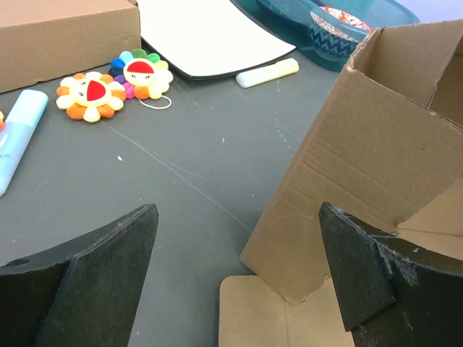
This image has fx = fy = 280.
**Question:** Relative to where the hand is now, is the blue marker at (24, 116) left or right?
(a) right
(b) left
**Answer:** b

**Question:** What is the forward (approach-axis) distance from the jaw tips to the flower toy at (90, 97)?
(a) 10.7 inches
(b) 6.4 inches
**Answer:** b

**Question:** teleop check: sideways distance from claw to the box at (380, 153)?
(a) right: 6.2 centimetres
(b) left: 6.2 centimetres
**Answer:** a

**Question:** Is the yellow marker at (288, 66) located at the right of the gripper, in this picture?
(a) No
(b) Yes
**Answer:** b

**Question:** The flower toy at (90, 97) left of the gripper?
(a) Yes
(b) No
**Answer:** a

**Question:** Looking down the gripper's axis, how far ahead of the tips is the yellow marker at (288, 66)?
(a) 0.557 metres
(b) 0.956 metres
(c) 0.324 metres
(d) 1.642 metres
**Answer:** c

